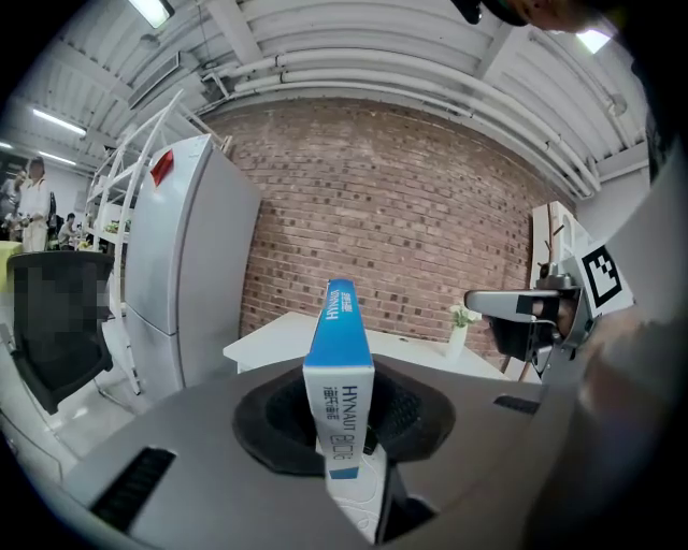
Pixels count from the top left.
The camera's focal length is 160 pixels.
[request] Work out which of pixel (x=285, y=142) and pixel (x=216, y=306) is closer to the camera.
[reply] pixel (x=216, y=306)
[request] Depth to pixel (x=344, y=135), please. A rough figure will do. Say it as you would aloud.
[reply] one hundred centimetres
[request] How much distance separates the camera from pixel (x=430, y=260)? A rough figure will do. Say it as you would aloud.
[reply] ninety-nine centimetres
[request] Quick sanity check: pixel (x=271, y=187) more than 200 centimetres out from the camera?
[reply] no
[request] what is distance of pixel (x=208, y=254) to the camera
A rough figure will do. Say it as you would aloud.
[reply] sixty-four centimetres
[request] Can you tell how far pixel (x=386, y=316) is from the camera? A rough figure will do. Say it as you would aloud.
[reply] one hundred one centimetres
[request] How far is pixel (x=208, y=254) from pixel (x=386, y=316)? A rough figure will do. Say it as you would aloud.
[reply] one hundred six centimetres
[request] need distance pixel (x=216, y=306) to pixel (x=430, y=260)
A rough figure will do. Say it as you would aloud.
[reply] one hundred thirty-two centimetres
